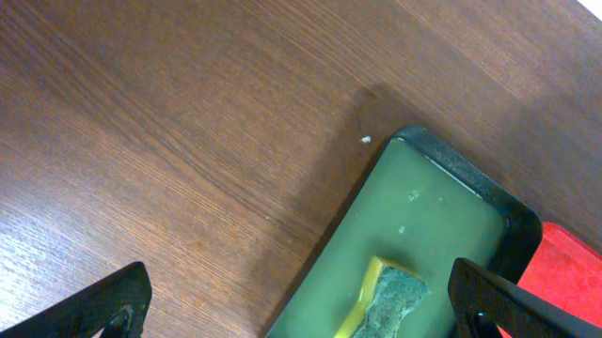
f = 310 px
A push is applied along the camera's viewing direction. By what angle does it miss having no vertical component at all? Roughly 81°
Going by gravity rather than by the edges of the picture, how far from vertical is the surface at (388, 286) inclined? Roughly 46°
